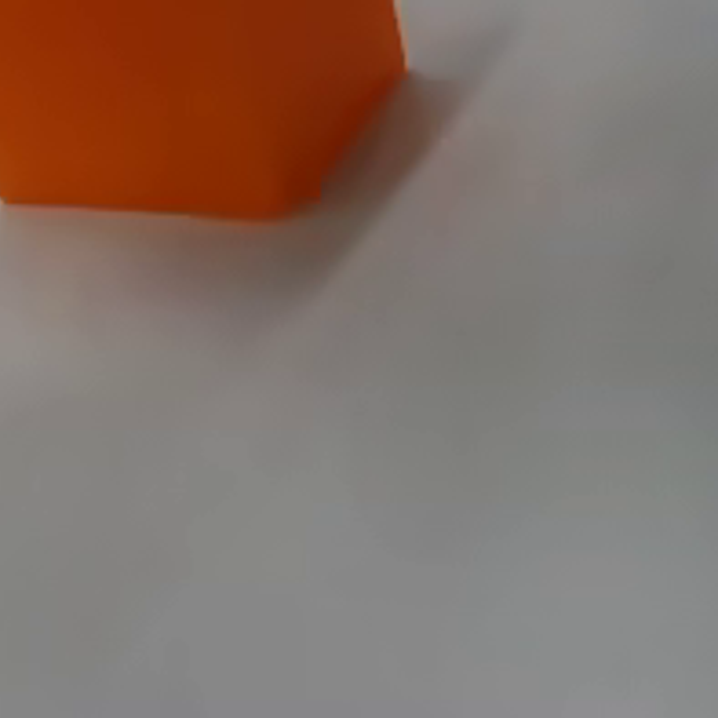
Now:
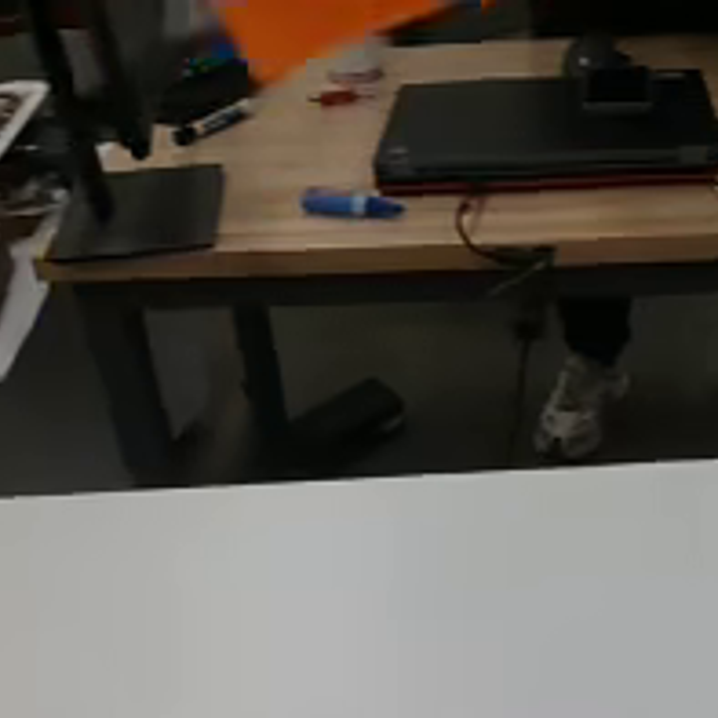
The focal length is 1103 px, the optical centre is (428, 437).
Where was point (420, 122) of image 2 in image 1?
out of view
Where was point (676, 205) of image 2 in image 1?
out of view
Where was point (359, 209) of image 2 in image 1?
out of view
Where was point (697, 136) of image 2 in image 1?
out of view
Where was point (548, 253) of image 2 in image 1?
out of view
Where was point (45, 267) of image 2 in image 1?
out of view
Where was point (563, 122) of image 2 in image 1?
out of view
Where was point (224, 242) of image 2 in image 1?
out of view
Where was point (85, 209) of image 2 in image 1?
out of view
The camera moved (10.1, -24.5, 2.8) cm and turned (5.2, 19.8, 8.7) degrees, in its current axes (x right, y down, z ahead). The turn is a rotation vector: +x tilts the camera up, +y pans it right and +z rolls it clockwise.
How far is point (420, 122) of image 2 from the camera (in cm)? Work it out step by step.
In image 1: out of view, so can't triangulate
Depth by eye ≈ 119.9 cm
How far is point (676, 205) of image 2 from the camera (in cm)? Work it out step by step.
In image 1: out of view, so can't triangulate
Depth by eye ≈ 110.0 cm
